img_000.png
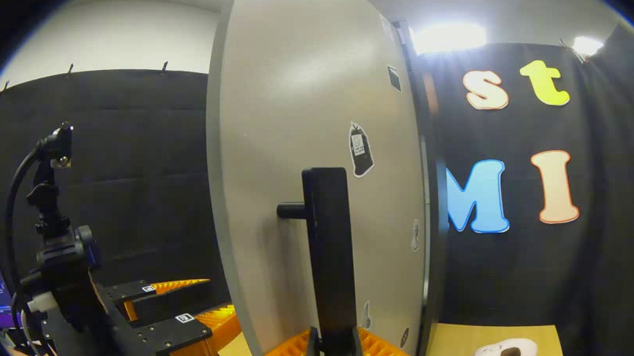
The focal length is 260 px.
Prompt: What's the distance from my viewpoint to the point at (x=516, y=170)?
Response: Looks like 63.2 cm.

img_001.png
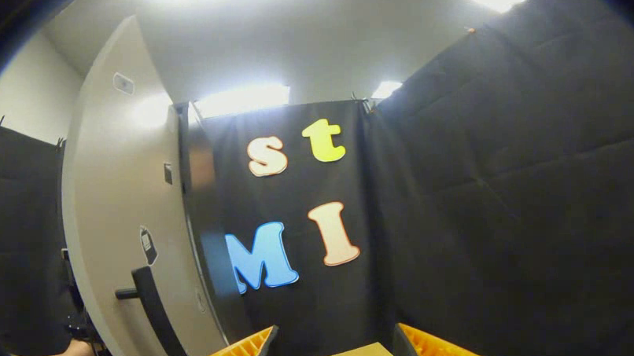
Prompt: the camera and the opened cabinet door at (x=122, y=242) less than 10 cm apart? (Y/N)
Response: N

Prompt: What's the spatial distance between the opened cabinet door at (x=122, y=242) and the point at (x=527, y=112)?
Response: Looks like 89.7 cm.

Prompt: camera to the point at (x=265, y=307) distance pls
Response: The depth is 84.1 cm.

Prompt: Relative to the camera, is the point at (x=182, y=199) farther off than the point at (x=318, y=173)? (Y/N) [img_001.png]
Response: N

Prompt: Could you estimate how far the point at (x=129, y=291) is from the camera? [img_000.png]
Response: About 21.1 cm from the camera.

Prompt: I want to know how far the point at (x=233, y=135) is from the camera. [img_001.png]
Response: 123.5 cm from the camera.

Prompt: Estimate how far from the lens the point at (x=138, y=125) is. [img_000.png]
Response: Roughly 76.6 cm from the viewpoint.

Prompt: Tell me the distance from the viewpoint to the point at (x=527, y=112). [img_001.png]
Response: It's about 50.2 cm away.

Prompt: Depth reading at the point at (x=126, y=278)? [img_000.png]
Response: About 64.0 cm from the camera.

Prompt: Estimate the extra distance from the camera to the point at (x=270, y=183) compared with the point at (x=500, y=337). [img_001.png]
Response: By about 62.1 cm.

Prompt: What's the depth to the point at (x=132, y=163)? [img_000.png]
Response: Approximately 74.2 cm.

